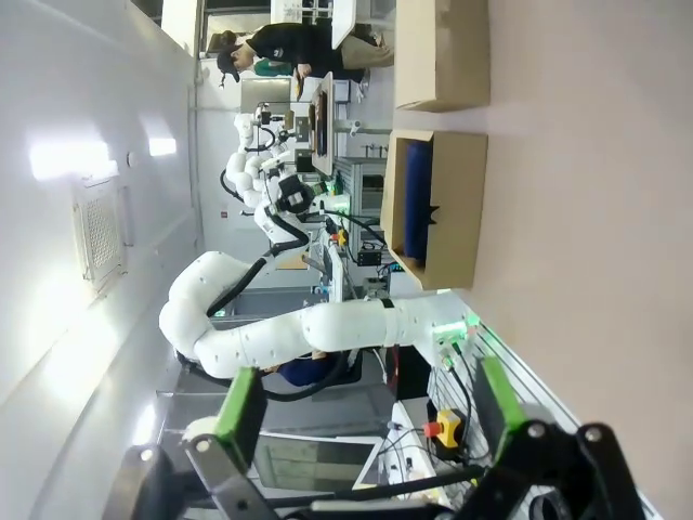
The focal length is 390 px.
The spot at pixel column 512, row 121 further away than the box at column 461, row 206? (Y/N)
=> N
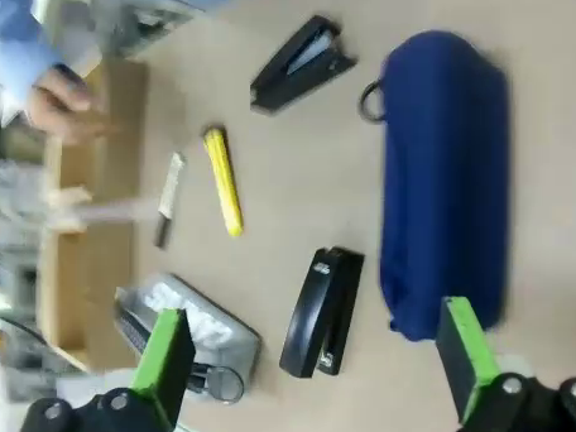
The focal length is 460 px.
The spot at pixel column 499, row 171 further away than the stapler at column 322, row 310? (Y/N)
=> N
